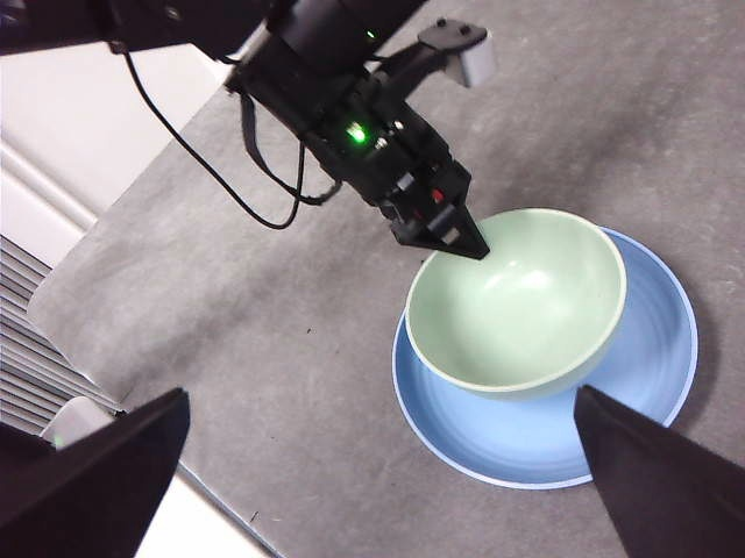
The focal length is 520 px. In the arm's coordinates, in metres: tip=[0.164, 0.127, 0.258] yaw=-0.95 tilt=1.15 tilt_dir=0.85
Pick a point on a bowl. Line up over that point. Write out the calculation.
Bowl: pixel (518, 302)
Spot straight below the gripper: below the picture
Gap right in the picture ≈ 0.006 m
Gap up in the picture ≈ 0.173 m
Picture right, in the arm's axes = (cos(yaw), sin(yaw)) = (cos(-0.95), sin(-0.95)) = (0.582, -0.813)
Picture up, in the arm's axes = (-sin(yaw), cos(yaw)) = (0.813, 0.582)
Move = gap right * picture right + gap up * picture up = 0.006 * (0.582, -0.813) + 0.173 * (0.813, 0.582) = (0.144, 0.096) m
Target = tip + move = (0.164, 0.127) + (0.144, 0.096) = (0.308, 0.223) m
Distance to move = sqrt(0.144^2 + 0.096^2) = 0.173 m
Lined up already (within 0.02 m)? 0.173 >= 0.02, so no
